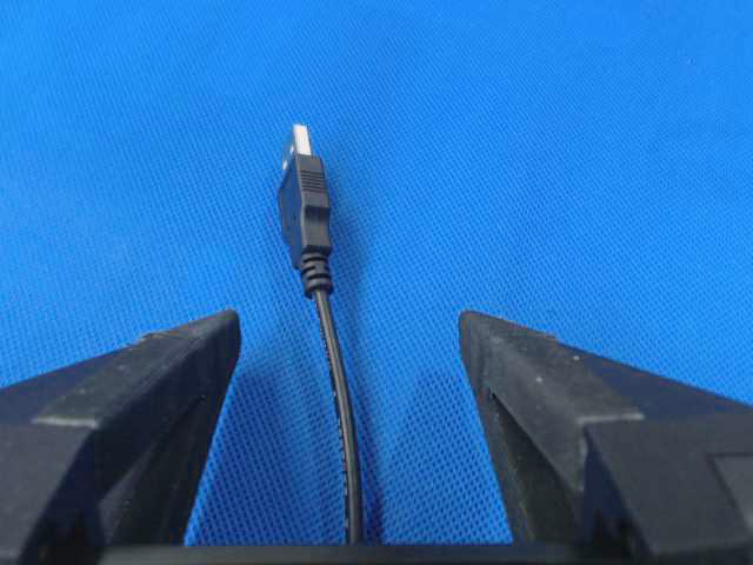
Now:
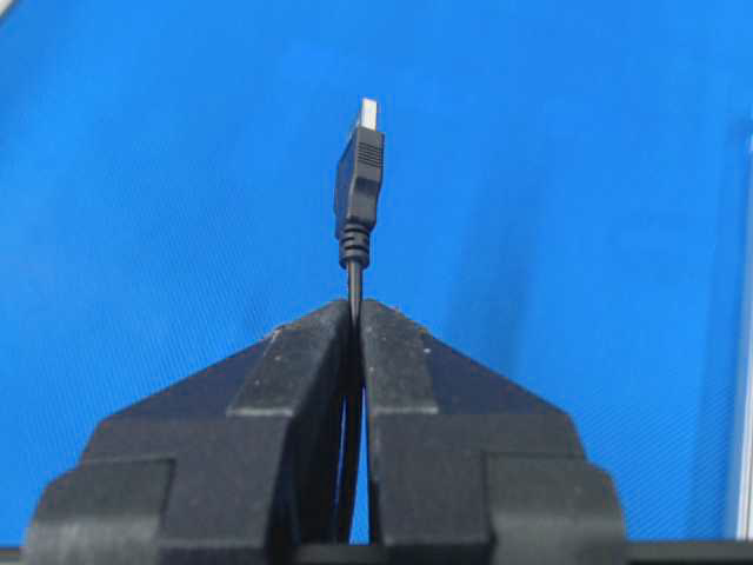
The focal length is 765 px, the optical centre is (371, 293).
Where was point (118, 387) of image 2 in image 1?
[70, 319]
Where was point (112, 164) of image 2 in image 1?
[69, 74]
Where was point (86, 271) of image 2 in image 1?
[35, 189]
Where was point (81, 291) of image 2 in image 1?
[29, 211]
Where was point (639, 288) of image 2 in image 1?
[689, 203]
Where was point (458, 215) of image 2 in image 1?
[473, 126]
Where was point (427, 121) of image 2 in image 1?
[434, 28]
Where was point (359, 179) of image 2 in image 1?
moved
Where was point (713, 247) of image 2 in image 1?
out of view
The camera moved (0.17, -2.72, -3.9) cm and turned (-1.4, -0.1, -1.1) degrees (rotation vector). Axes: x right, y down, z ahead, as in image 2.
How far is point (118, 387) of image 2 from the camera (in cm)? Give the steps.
Match in image 1: (70, 319)
Lens distortion: small
Without the rotation = (70, 319) rotated by (1.4, 0.1, 1.1) degrees = (71, 295)
Disparity in y = 295 - 387 = -92 px
Pixels from centre = 295 - 293 = 2 px
Depth = (focal length * move down - pixels from centre * move ahead) / disparity = (765 * (-2.72) - 2 * (-3.9)) / (-92) = (-2080.8 - (-7.8)) / (-92) = -2073 / (-92) = 22.5 cm
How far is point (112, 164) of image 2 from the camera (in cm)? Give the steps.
Match in image 1: (69, 74)
Lens distortion: small
Without the rotation = (69, 74) rotated by (1.4, 0.1, 1.1) degrees = (73, 48)
Disparity in y = 48 - 164 = -116 px
Pixels from centre = 48 - 293 = -245 px
Depth = (focal length * move down - pixels from centre * move ahead) / disparity = (765 * (-2.72) - (-245) * (-3.9)) / (-116) = (-2080.8 - 955.5) / (-116) = -3036.3 / (-116) = 26.2 cm
